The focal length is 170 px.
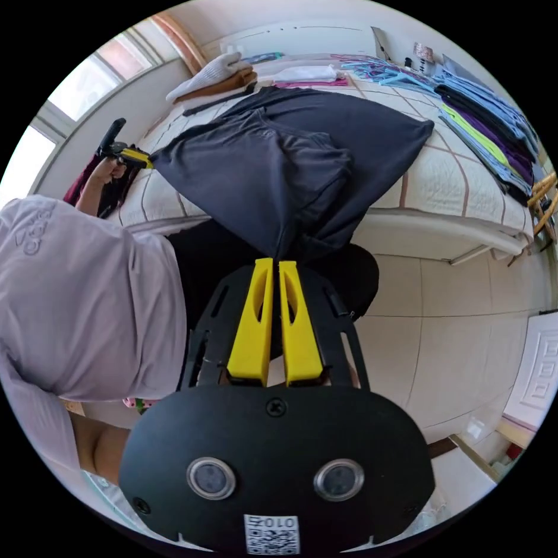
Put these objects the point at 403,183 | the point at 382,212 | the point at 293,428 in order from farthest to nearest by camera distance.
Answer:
1. the point at 382,212
2. the point at 403,183
3. the point at 293,428

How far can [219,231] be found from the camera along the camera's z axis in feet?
1.08

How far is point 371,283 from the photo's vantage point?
256 mm

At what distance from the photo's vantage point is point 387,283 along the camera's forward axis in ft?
2.30

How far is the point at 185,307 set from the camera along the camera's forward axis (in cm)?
27.1

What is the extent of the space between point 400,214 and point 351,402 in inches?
15.70

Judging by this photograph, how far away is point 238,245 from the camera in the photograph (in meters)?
0.33

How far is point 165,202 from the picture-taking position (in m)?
0.39

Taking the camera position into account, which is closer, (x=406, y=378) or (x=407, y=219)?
(x=407, y=219)

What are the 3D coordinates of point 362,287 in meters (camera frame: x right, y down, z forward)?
(0.138, 0.013, 0.254)

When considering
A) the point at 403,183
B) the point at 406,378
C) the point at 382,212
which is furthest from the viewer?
the point at 406,378

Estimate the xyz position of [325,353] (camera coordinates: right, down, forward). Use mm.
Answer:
(20, 32, 65)

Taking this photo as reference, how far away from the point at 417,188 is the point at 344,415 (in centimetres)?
40.5

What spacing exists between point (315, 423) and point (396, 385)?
89.5 centimetres

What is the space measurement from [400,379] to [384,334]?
249 mm

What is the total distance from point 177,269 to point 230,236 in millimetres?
124

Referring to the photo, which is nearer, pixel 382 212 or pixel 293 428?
pixel 293 428

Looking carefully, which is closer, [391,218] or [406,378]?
[391,218]

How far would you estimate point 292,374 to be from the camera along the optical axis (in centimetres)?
5.9

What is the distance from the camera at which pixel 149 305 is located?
224mm

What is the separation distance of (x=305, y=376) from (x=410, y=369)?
898 mm

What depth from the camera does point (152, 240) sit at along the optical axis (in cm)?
28.8

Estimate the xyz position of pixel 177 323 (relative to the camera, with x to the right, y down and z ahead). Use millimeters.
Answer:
(-177, 76, 252)
